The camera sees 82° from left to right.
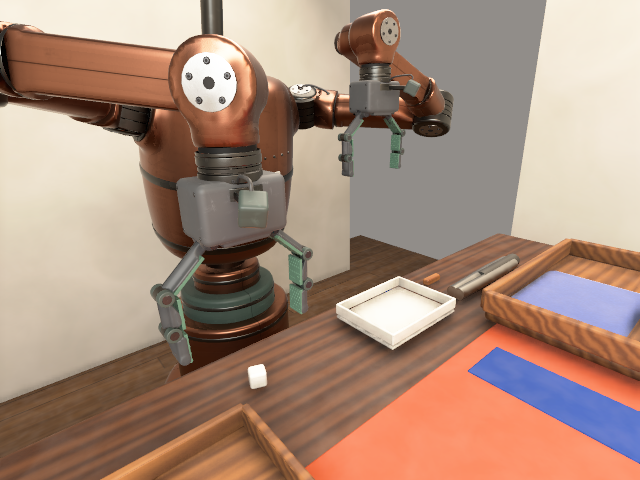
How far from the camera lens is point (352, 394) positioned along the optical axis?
0.45 metres

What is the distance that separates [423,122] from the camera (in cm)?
96.9

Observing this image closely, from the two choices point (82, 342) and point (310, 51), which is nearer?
point (82, 342)

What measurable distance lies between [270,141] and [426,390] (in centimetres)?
67.1

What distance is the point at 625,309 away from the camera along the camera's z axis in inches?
21.99

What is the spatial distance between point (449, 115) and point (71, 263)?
4.933 ft

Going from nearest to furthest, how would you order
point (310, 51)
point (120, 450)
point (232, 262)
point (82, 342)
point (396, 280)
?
point (120, 450), point (396, 280), point (232, 262), point (82, 342), point (310, 51)

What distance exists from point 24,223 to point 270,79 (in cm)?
111.9

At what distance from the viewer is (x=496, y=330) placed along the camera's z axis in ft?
1.86

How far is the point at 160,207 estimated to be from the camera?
923 millimetres

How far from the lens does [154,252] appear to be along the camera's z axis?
1690mm

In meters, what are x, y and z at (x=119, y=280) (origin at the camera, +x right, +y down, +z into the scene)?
(-0.883, 0.178, 1.622)

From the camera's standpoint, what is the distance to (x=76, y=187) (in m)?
1.44

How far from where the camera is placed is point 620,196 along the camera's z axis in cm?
116.2

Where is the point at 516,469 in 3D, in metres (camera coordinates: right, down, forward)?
(0.186, 0.217, 0.349)

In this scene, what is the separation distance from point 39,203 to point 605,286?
1.72 metres

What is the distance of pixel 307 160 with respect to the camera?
2.12m

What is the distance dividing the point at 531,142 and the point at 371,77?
89.9 cm

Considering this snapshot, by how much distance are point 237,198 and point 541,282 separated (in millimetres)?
578

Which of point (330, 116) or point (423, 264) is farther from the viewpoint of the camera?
point (423, 264)

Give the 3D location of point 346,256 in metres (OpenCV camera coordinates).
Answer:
(0.182, 0.113, 2.530)

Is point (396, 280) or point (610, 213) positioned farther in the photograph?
point (610, 213)

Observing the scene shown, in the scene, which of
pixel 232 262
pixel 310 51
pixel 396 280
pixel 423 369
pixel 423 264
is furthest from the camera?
pixel 423 264
